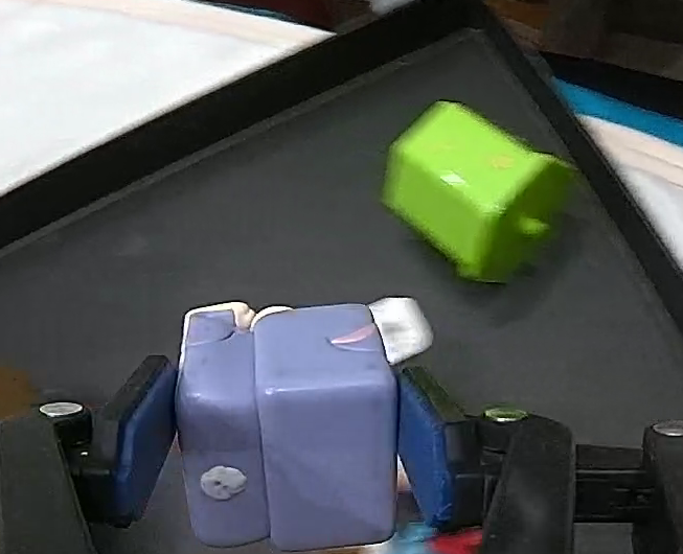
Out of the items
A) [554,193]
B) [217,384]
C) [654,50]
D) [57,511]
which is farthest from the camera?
[654,50]

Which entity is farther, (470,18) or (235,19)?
(235,19)

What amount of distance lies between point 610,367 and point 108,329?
0.680ft

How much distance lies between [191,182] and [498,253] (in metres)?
0.150

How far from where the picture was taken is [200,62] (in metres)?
0.387

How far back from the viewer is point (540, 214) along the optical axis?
0.925 feet

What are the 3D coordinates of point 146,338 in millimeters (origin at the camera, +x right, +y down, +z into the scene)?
(-82, 27, 323)

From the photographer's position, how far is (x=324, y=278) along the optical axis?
0.317 metres

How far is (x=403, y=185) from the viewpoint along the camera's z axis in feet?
0.944

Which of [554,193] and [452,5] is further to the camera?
[452,5]

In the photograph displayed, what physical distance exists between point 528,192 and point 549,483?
0.196m

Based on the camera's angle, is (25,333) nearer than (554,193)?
No

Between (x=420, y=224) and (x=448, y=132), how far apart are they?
0.035 m

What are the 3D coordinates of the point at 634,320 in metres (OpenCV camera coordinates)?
(0.110, 0.018, 0.278)

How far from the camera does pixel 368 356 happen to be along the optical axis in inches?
4.89

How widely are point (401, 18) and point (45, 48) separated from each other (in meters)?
0.228

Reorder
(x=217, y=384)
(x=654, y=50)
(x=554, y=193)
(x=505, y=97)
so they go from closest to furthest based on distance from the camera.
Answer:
(x=217, y=384) < (x=554, y=193) < (x=505, y=97) < (x=654, y=50)

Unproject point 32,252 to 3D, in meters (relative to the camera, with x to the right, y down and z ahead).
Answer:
(-0.148, -0.010, 0.356)

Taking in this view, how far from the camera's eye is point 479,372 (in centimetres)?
28.5

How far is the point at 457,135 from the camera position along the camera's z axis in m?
0.276

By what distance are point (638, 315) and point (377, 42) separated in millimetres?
166

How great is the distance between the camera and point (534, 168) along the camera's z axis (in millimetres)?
260

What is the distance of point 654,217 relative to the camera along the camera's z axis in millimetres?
284
